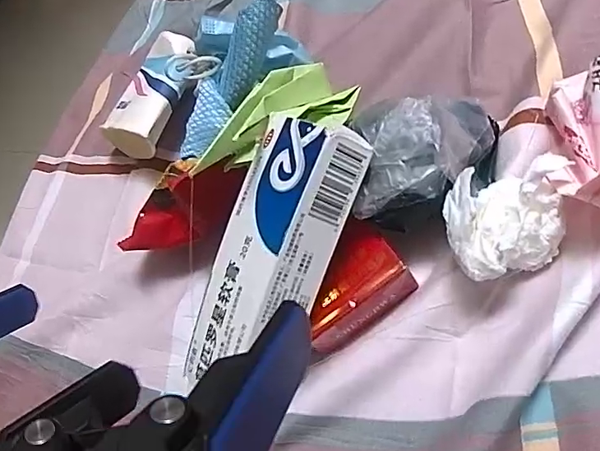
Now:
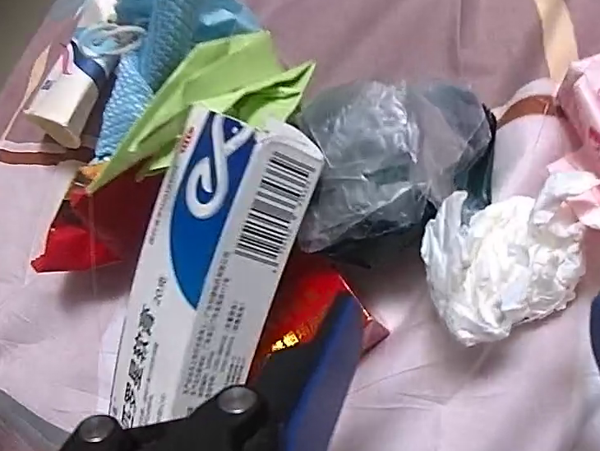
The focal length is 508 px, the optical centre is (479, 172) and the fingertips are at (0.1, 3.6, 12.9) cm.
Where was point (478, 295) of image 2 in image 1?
[483, 241]
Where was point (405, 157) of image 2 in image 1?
[431, 147]
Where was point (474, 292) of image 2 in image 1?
[480, 240]
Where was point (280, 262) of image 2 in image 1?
[340, 223]
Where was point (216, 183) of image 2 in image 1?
[295, 166]
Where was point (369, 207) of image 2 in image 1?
[405, 183]
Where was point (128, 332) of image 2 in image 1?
[213, 285]
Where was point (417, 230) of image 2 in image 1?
[440, 200]
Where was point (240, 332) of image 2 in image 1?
[308, 275]
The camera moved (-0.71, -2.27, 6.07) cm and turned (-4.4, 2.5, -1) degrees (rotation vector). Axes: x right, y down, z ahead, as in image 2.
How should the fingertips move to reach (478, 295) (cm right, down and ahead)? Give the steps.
Match in image 1: (483, 241)
Lens distortion: small
Without the rotation = (483, 241) rotated by (4.4, -2.5, 1) degrees = (460, 201)
Shift in y = 201 - 295 = -94 px
Pixels from centre = 201 - 172 = 29 px
Depth = (focal length · move down - pixels from centre · move ahead) / shift = (508 · (-2.27) - 29 · 6.07) / (-94) = (-1153.16 - 176.03) / (-94) = -1329.19 / (-94) = 14.1 cm
Right of the camera = (x - centre x) · depth / focal length = (478 - 479) · 14.1 / 508 = 0.0 cm
Down from the camera = (y - centre y) · depth / focal length = (295 - 172) · 14.1 / 508 = 3.4 cm
From the fingertips = (right, down, depth) - fingertips = (0.0, 3.4, 14.1) - (0.1, 3.6, 12.9) = (-0.1, -0.2, 1.2) cm
Is that point where the fingertips would close? maybe
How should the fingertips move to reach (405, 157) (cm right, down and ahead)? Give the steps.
Match in image 1: (431, 147)
Lens distortion: small
Without the rotation = (431, 147) rotated by (4.4, -2.5, 1) degrees = (409, 106)
Shift in y = 106 - 157 = -51 px
Pixels from centre = 106 - 172 = -66 px
Depth = (focal length · move down - pixels from centre · move ahead) / shift = (508 · (-2.27) - (-66) · 6.07) / (-51) = (-1153.16 - (-400.62)) / (-51) = -752.54 / (-51) = 14.8 cm
Right of the camera = (x - centre x) · depth / focal length = (405 - 479) · 14.8 / 508 = -2.2 cm
Down from the camera = (y - centre y) · depth / focal length = (157 - 172) · 14.8 / 508 = -0.4 cm
From the fingertips = (right, down, depth) - fingertips = (-2.2, -0.4, 14.8) - (0.1, 3.6, 12.9) = (-2.3, -4.0, 1.9) cm
Is that point where the fingertips would close? no
